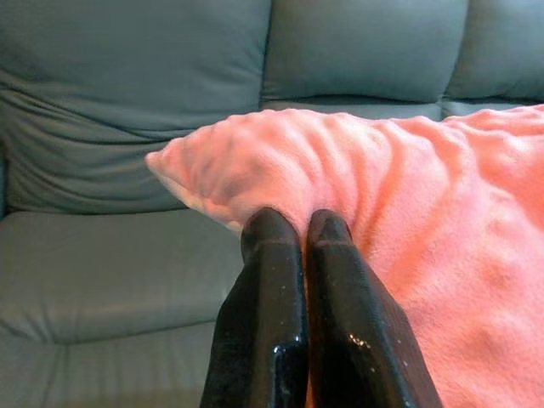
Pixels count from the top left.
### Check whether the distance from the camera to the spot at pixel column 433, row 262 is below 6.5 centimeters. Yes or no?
No.

